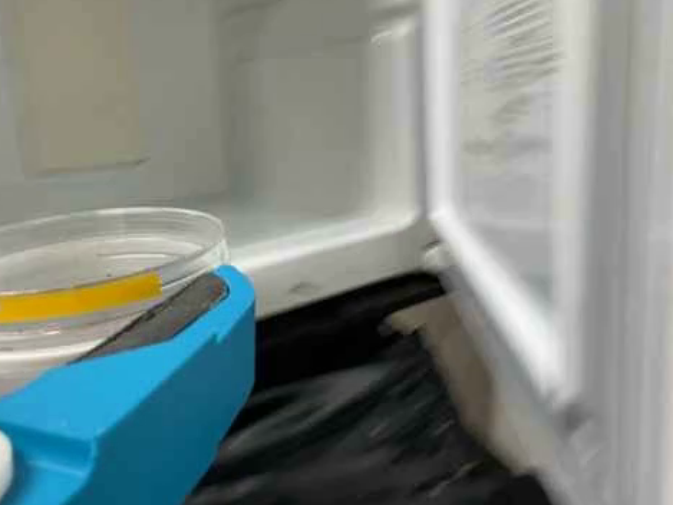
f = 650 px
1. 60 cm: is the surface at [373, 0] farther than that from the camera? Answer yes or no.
no
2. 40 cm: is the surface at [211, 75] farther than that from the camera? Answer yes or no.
yes
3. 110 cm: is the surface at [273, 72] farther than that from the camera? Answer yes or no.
no
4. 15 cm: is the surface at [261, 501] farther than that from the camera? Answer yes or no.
yes
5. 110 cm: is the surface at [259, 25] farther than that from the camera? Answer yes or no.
no
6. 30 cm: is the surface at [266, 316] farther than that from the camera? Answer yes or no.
yes
